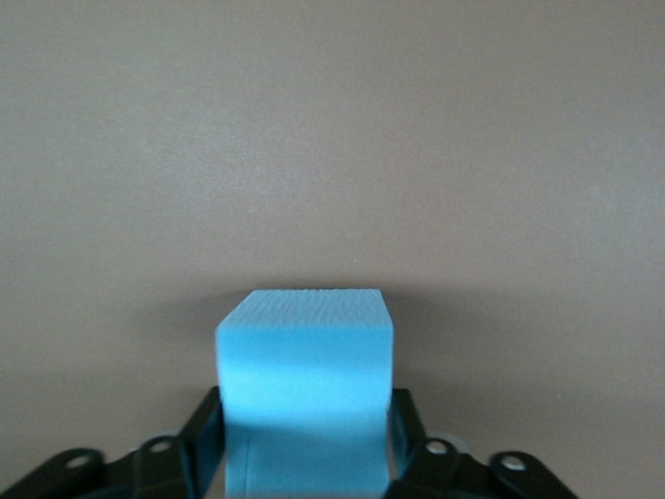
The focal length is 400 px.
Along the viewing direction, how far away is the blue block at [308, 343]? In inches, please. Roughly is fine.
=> about 5in
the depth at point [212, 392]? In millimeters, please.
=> about 149mm
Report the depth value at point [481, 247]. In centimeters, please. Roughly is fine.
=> about 20cm
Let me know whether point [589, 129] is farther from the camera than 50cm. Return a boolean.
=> false
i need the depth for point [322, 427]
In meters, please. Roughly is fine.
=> about 0.14m
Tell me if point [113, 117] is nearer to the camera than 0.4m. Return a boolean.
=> true
